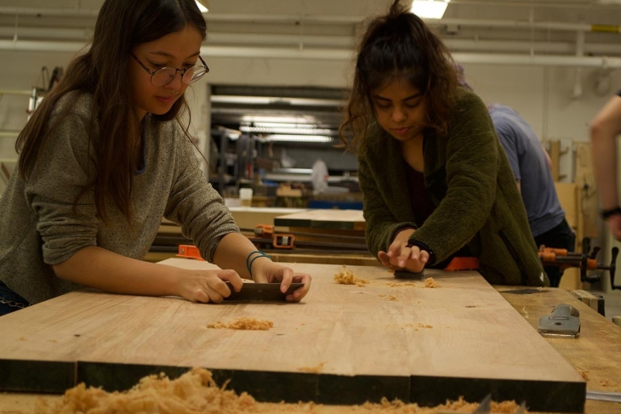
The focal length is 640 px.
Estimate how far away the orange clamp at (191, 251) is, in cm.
223.6
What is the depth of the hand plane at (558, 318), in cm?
142.3
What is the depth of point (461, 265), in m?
2.156
